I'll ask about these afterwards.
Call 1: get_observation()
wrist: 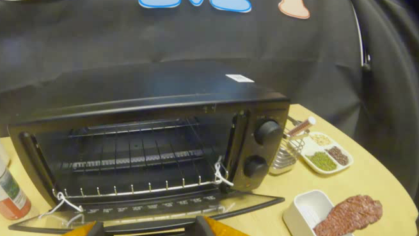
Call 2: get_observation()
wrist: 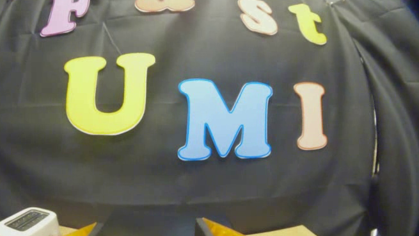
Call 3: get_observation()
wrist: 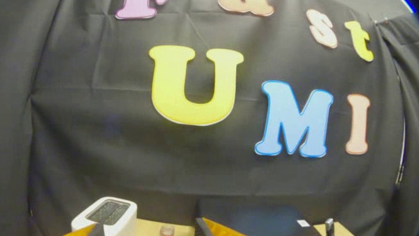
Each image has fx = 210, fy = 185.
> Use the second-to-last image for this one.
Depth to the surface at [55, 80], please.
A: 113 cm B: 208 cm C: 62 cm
C
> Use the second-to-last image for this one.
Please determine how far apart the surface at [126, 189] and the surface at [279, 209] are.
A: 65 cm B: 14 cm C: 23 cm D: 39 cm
A
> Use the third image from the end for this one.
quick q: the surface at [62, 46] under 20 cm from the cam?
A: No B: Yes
A
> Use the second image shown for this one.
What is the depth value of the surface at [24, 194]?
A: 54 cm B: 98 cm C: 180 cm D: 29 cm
A
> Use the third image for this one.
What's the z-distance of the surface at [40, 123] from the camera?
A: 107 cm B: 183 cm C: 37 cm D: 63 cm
D
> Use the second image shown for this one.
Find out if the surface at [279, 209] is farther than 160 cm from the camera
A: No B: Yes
A
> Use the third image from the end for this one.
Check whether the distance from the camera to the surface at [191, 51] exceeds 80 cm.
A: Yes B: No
B
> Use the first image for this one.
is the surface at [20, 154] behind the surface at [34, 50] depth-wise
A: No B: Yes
A
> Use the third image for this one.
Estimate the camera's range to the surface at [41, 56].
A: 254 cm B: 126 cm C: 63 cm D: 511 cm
C
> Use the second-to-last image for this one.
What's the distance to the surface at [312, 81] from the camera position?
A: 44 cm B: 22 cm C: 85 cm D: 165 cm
C
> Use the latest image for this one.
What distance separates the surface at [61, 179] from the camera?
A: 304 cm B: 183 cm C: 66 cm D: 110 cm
C
